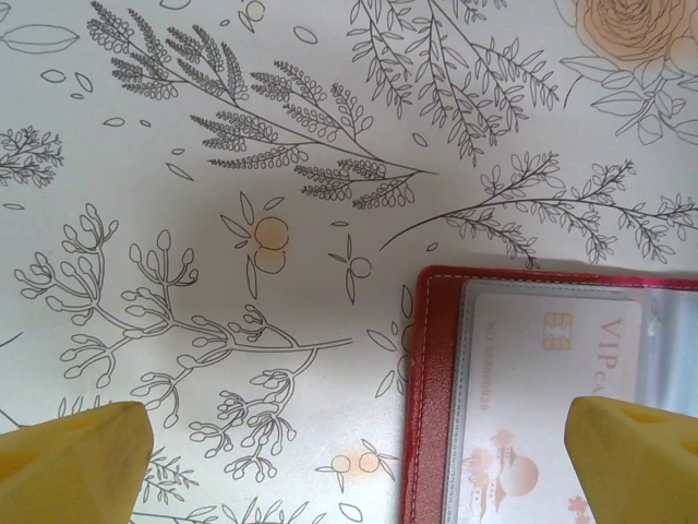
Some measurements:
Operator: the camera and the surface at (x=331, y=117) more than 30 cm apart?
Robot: no
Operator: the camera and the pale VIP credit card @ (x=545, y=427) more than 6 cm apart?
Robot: yes
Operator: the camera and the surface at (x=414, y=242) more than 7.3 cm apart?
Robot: yes
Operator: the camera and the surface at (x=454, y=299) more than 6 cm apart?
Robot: yes
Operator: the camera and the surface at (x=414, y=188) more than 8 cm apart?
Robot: yes
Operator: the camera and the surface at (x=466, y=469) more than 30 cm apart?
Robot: no
